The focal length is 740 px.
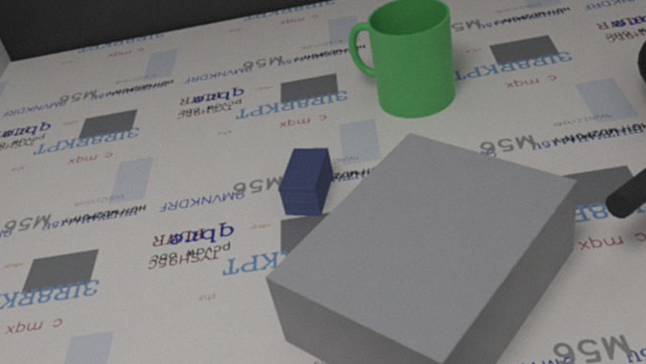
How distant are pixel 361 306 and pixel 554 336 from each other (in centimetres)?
16.5

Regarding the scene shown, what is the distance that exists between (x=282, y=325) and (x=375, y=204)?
5.04 inches

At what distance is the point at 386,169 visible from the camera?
65.8cm

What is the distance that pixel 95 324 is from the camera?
0.685 m

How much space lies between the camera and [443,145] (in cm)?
67.0

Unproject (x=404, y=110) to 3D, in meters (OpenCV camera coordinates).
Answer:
(0.094, -0.082, 0.847)

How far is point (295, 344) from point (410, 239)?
0.136 metres

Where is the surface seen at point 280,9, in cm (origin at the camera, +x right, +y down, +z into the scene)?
(-6.6, -26.8, 113.9)

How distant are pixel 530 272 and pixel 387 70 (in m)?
0.324

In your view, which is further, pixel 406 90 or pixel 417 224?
pixel 406 90

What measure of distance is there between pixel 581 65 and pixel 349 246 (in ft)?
1.450

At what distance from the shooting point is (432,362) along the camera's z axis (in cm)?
49.7

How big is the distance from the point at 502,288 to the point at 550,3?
586mm

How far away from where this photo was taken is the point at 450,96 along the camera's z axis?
0.854 meters

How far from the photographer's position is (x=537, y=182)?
24.06 inches

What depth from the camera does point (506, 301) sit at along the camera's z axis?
55.6 cm

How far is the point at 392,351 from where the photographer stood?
524mm

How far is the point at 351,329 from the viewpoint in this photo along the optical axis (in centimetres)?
54.2

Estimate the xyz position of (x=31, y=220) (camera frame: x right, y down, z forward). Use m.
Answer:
(-0.334, 0.044, 0.828)
